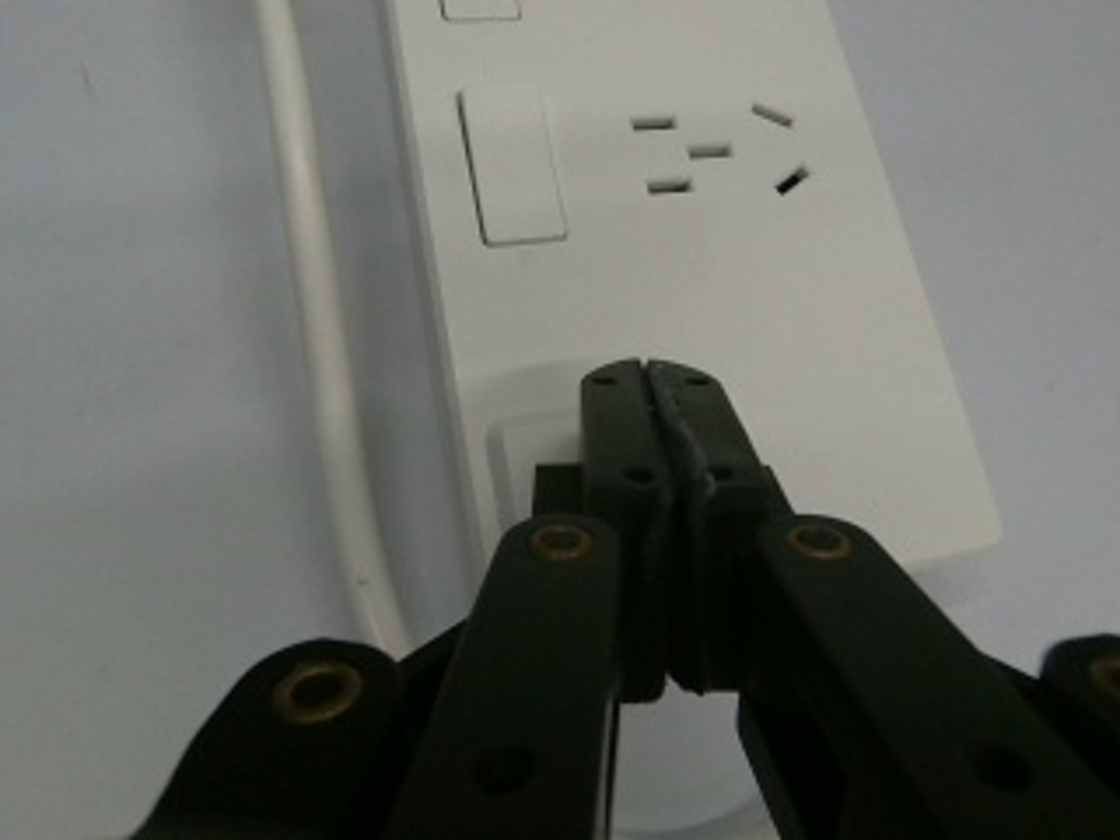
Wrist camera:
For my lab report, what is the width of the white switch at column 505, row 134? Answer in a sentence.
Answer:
From the image, the width of the white switch at column 505, row 134 is estimated at 1.3cm.
